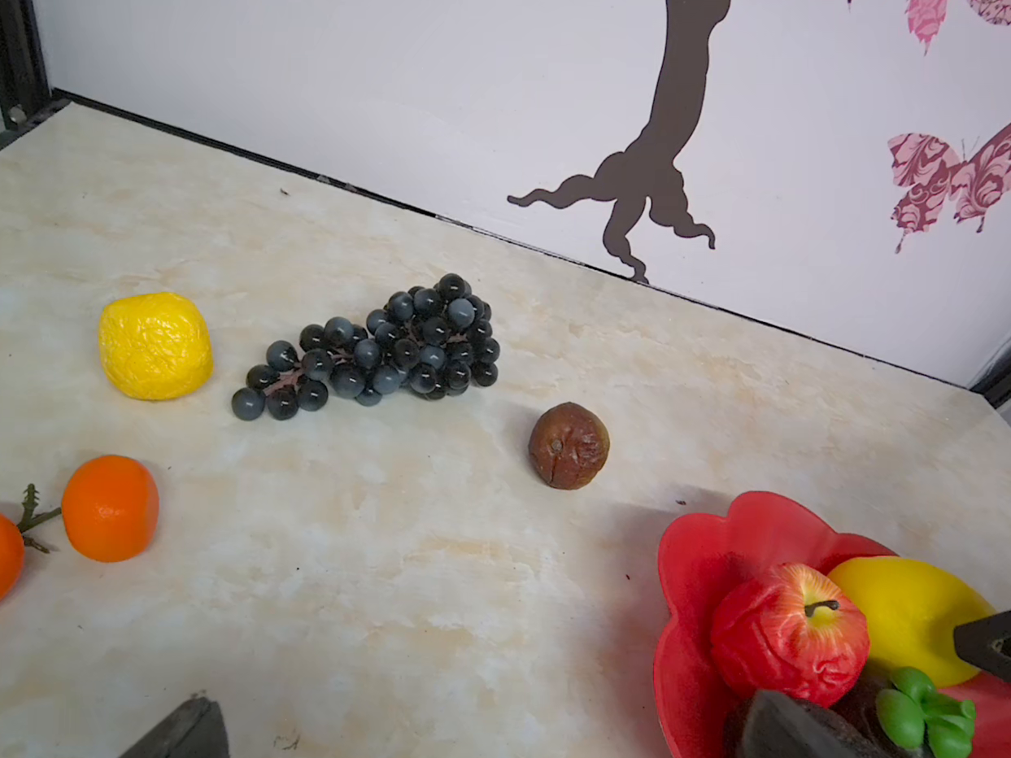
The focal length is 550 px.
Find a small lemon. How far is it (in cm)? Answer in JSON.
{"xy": [158, 362], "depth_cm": 28.4}
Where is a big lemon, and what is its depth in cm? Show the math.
Pixel: (912, 598)
Endpoints: (886, 667), (925, 563)
Apparent span = sqrt((925 - 886)^2 + (667 - 563)^2) = 111 px
Actual span: about 5.9 cm
Depth = focal length * actual span / apparent span = 550 * 5.9 / 111 = 29.2 cm
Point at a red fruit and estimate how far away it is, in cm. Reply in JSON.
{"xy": [787, 629], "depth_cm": 26.9}
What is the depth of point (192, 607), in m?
0.246
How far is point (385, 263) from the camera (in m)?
0.469
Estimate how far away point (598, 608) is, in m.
0.315
